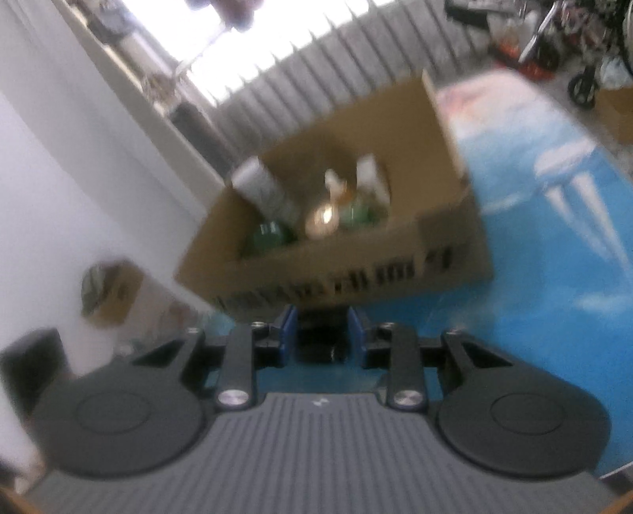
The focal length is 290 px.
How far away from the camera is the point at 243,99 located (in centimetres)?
200.8

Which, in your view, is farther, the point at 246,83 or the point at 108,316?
the point at 246,83

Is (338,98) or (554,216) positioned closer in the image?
(554,216)

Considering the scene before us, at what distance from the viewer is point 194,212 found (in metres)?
1.189

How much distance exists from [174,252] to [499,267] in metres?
1.223

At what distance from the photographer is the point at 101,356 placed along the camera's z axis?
3.860ft

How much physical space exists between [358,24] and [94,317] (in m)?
2.212

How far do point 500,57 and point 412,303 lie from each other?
1.098m

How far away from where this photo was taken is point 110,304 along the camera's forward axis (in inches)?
40.46

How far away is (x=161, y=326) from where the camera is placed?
1220 mm

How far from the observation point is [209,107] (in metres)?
2.088

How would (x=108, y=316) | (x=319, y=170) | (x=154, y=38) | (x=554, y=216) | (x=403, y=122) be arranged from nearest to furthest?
(x=554, y=216)
(x=403, y=122)
(x=319, y=170)
(x=108, y=316)
(x=154, y=38)

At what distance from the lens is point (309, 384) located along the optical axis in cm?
27.0

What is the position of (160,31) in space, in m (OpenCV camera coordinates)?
(-1.313, -1.731, 1.626)

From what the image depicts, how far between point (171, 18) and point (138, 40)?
0.390 meters

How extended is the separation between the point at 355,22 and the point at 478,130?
1.654m

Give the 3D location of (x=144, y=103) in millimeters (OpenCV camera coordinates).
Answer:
(-743, -587, 952)

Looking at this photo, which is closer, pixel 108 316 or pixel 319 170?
pixel 319 170

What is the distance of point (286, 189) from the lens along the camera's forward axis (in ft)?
1.494

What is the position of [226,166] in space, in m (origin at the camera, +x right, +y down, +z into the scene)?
(-0.578, -0.470, 1.653)

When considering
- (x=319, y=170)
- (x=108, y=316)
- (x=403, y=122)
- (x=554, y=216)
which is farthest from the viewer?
(x=108, y=316)

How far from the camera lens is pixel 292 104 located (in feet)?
6.545

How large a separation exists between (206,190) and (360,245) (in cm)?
114.7
